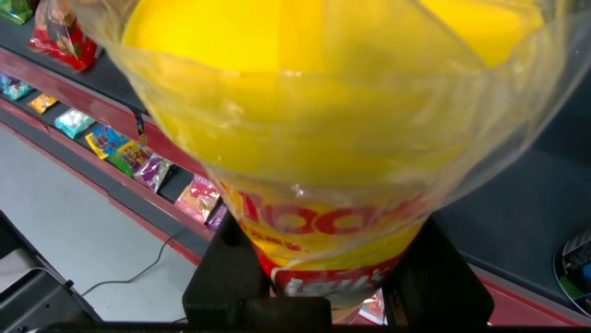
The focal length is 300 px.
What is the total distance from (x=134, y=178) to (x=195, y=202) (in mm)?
220

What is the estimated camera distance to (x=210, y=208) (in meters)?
0.767

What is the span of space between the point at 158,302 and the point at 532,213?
1.236 meters

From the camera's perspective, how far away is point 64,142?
1.029 meters

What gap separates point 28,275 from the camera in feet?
1.370

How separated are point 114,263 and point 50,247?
349 mm

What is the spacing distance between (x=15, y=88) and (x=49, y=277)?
1.076 m

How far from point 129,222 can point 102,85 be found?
3.468ft

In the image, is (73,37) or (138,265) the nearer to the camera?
(73,37)

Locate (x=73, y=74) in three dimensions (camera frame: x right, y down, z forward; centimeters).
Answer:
(-33.6, -14.1, 46.2)

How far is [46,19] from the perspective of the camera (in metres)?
0.472

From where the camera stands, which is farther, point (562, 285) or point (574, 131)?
point (574, 131)

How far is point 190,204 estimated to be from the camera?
0.786m

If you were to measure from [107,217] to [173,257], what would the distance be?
1.316 feet

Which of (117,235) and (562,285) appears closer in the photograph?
(562,285)

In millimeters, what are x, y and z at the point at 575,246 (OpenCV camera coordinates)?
(206, 58, 225)

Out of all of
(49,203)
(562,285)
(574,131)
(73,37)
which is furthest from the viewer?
(49,203)

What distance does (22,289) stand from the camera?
40.7cm

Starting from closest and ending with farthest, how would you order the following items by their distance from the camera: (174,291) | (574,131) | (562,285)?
(562,285)
(574,131)
(174,291)

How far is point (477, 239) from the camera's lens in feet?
0.794

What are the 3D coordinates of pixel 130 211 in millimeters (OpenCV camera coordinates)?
(-690, 184, 1285)

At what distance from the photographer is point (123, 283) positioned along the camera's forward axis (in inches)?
47.59

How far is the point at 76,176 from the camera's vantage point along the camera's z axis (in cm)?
145.7
